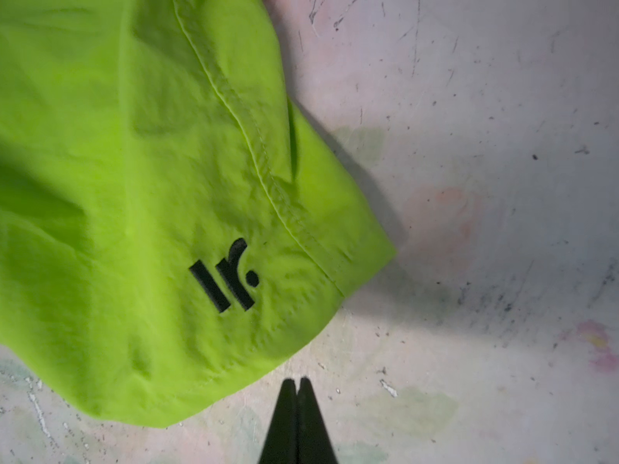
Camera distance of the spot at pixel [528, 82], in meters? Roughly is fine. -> 0.14 m
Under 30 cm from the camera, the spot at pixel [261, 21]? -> Yes
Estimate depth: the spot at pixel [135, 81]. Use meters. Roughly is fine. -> 0.11 m
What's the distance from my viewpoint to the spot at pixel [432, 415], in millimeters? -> 146 mm
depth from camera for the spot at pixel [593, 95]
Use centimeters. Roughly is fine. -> 14 cm
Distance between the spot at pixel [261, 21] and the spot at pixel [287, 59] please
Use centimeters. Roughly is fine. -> 2 cm
